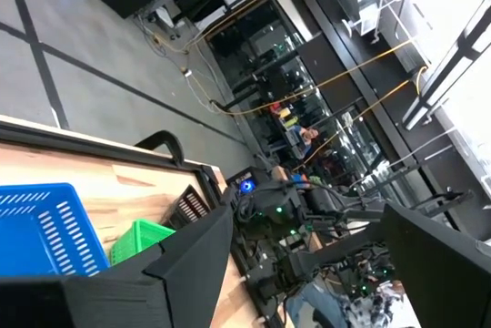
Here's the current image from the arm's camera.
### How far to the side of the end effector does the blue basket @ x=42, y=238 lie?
28.9 centimetres left

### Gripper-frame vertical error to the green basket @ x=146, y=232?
19.5 centimetres down

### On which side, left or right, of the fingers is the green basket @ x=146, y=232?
Left

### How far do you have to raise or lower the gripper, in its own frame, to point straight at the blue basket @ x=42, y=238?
13.9 centimetres down

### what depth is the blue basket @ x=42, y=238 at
Roughly 34.0 centimetres

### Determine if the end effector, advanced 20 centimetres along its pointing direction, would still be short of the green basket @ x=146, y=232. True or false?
True

